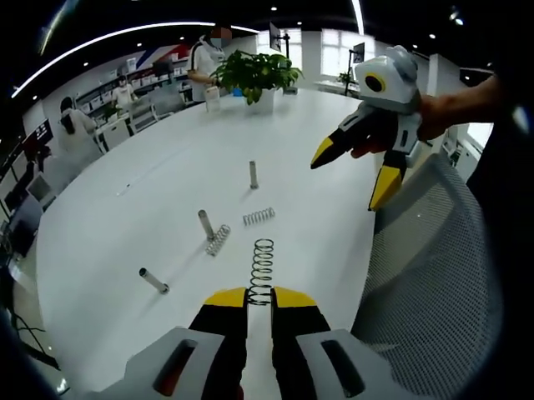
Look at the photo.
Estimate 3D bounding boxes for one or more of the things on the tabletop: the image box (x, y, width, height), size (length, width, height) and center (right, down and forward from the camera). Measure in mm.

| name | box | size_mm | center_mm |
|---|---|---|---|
| metal pin | [139, 268, 30, 26] | [14, 9, 59] | [-141, 106, 175] |
| metal pin | [198, 210, 17, 32] | [11, 10, 58] | [-86, 41, 243] |

